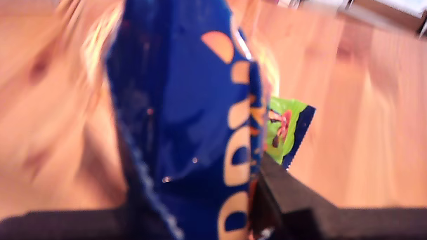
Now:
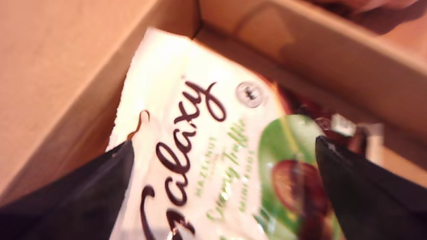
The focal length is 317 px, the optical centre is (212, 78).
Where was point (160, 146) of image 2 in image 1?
out of view
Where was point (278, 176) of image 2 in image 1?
out of view
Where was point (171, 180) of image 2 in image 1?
out of view
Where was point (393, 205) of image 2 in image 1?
on the gripper
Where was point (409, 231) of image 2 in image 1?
on the gripper
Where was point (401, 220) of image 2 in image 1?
on the gripper
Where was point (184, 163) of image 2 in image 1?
out of view
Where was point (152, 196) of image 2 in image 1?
out of view
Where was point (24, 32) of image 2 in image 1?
out of view
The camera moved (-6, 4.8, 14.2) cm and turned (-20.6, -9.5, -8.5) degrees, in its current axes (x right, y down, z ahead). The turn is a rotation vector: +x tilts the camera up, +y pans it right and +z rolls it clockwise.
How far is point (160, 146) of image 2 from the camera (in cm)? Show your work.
Same point in image 1: out of view, so can't triangulate
Depth ≈ 14.1 cm
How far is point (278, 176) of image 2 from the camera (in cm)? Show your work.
Same point in image 1: out of view, so can't triangulate
Depth ≈ 14.1 cm
